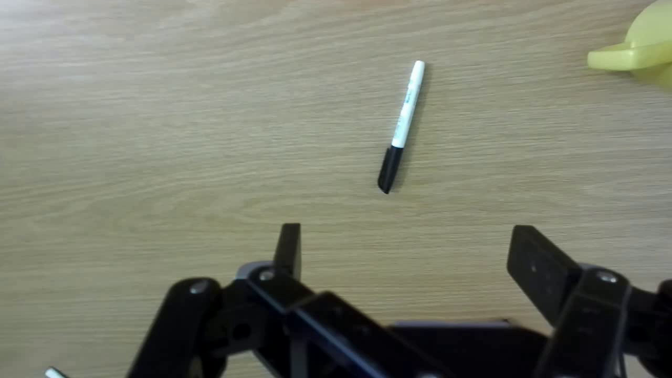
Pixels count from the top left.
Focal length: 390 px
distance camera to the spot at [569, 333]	8.4 cm.
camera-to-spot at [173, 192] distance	42.4 cm.
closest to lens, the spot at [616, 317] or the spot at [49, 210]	The spot at [616, 317].
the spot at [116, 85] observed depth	38.6 cm.
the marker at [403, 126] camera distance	39.3 cm.
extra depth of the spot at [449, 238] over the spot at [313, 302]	35.2 cm.
